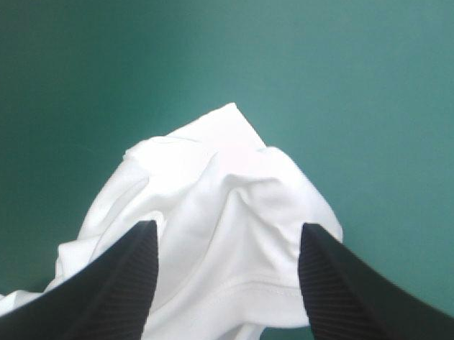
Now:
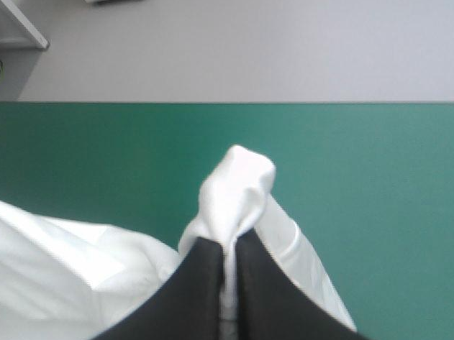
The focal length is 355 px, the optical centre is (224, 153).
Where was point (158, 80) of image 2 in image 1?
out of view
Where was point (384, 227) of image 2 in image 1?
[377, 101]
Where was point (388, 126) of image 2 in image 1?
out of view
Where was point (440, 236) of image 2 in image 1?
out of view
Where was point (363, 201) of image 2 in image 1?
[337, 51]
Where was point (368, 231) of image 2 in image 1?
[346, 113]
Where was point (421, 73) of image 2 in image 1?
out of view
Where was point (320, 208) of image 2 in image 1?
[252, 75]
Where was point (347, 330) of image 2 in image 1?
on the gripper
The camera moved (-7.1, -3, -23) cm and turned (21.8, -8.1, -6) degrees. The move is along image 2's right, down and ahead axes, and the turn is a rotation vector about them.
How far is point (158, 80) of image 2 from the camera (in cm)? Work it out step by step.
Match in image 1: out of view, so can't triangulate
Depth by eye ≈ 156.4 cm
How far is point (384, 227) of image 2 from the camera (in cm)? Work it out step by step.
Match in image 1: (377, 101)
Lens distortion: small
Corrected for the turn = (377, 101) rotated by (-21.8, 8.1, 6) degrees = (444, 261)
Shift in x = 444 - 384 = 60 px
Pixels from centre = 444 - 224 = 220 px
Depth = (focal length × move right - pixels from centre × move ahead) / shift = (355 × (-7.1) - 220 × (-23)) / 60 = (-2520.5 - (-5060)) / 60 = 2539.5 / 60 = 42.3 cm
